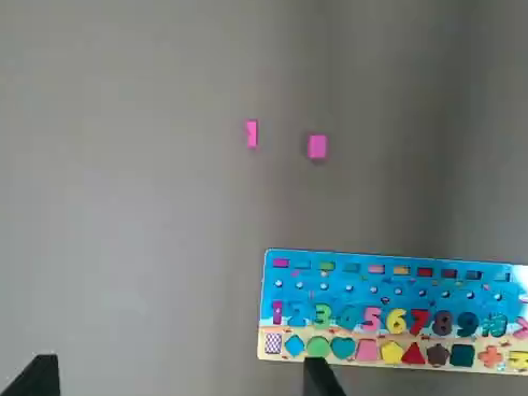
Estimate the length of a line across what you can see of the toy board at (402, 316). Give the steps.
Physical size ≈ 17.8 cm
Edges: (400, 367), (406, 257)
Size in the image = sqrt((406 - 400)^2 + (367 - 257)^2) = 110 px
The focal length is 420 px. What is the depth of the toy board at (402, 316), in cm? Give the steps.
Distance from the camera = focal length * physical size / size in the image = 420 * 17.8 / 110 = 68.0 cm
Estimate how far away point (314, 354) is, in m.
0.66
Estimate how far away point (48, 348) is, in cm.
66.7
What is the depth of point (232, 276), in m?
0.65
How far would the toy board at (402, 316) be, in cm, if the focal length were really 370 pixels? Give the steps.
Distance from the camera = focal length * physical size / size in the image = 370 * 17.8 / 110 = 59.9 cm
